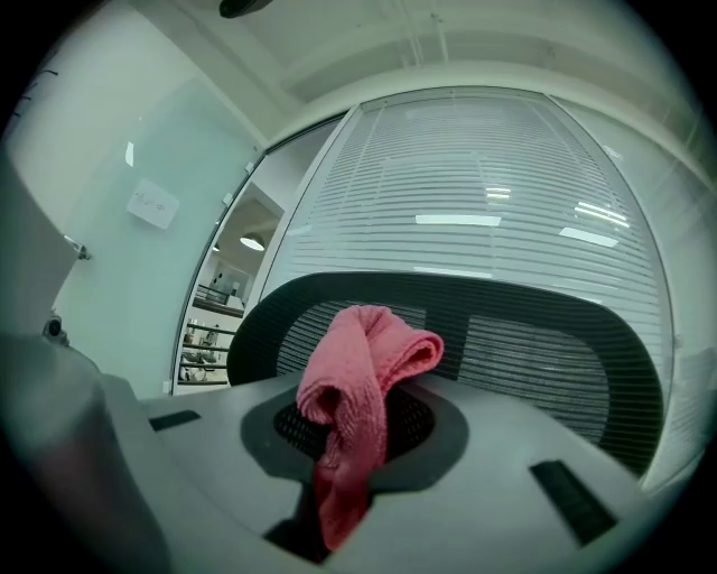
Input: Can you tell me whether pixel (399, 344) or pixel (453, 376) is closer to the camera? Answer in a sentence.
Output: That would be pixel (399, 344).
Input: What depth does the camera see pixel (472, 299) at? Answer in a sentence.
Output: It's about 0.117 m away.
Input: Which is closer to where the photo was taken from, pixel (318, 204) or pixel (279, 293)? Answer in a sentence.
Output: Pretty sure it's pixel (279, 293).
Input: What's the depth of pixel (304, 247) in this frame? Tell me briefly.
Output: Maybe 0.457 m.
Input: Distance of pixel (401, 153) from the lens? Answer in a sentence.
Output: It's 0.458 m away.
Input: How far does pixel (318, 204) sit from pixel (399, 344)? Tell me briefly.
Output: roughly 0.530 m
